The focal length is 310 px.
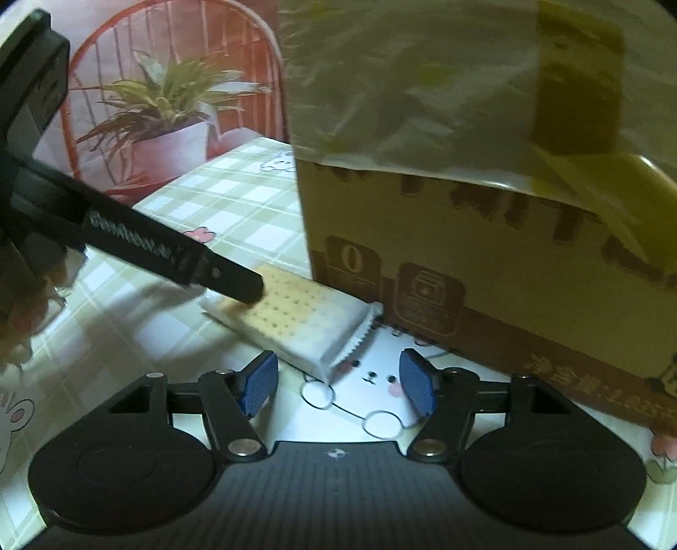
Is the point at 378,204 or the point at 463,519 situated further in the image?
the point at 378,204

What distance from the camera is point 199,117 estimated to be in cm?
45.3

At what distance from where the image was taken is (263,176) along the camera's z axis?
14.83 inches

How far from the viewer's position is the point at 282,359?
0.18 m

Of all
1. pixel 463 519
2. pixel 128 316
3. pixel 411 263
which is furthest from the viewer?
pixel 128 316

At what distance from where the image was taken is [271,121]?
1.669 feet

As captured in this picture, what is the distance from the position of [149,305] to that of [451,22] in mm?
261

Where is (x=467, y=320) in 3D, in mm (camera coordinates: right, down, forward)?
(63, 19, 143)

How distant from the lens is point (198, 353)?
7.33 inches

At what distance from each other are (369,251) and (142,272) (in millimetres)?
219

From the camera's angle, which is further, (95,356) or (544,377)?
(95,356)

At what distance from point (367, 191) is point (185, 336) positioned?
15.5 centimetres

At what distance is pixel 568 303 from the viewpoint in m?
0.10

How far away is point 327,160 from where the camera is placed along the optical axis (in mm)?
133

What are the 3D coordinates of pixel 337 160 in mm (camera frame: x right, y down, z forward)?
(0, -52, 130)

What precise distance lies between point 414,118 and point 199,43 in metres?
0.49

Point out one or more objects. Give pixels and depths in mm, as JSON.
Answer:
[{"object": "potted plant", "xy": [169, 127], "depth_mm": 439}, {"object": "box", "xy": [466, 262], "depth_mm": 125}, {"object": "packet", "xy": [296, 322], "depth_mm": 166}]

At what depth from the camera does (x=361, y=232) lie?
15.0 cm
